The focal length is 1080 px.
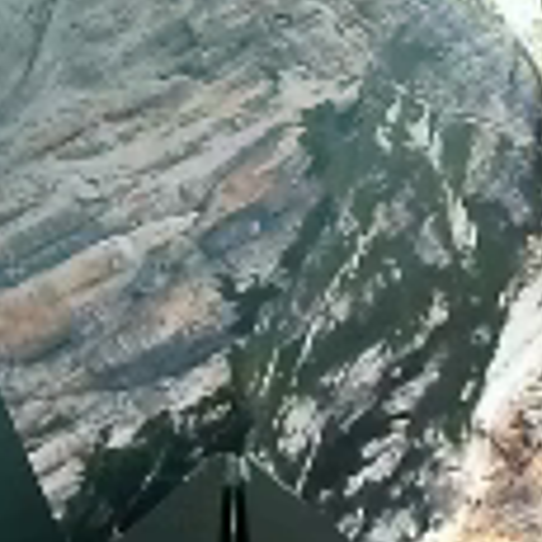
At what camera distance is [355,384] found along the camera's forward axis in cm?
45.5

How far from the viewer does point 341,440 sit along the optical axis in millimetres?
441

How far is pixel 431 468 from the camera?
43.2 centimetres

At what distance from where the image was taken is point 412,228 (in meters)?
0.495

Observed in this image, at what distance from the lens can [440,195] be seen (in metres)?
0.504

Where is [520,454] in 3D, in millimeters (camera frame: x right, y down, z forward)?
(100, 73, 431)

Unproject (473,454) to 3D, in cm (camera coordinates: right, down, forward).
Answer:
(8.1, 7.4, 43.3)

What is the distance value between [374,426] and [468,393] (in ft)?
0.136

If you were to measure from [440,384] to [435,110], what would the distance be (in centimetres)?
14.9

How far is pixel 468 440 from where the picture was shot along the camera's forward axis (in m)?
0.437

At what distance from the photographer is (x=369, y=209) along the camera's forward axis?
1.653 feet

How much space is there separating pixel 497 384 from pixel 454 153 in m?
0.123

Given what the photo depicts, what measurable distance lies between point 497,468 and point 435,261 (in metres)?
0.101

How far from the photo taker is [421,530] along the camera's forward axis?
1.372 feet

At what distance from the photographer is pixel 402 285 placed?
0.479 meters

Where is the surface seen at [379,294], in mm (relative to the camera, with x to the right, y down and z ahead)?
(47, 10, 477)
